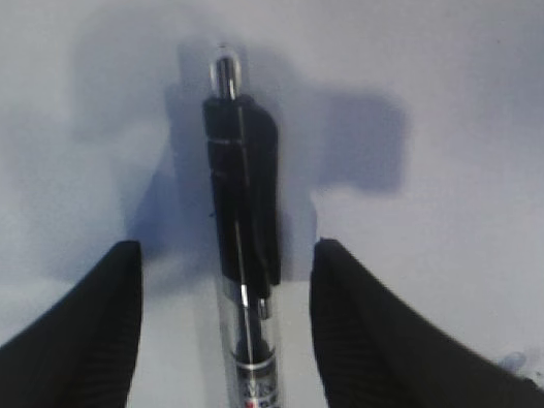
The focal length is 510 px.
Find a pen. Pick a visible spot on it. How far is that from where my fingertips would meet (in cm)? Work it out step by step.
Where the fingertips would meet: pixel (227, 276), depth ≈ 12.0 cm
Pen: pixel (241, 131), depth ≈ 10.8 cm
Forward = object depth - fingertip depth = 10.8 - 12.0 = -1.2 cm
Right of the fingertips ≈ 0.3 cm
Down from the fingertips ≈ -3.4 cm
Total distance = √(forward² + right² + down²) = √((-1.2)² + 0.3² + (-3.4)²) = 3.6 cm
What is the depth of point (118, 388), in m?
0.098
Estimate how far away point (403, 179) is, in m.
0.122
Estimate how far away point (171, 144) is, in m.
0.117
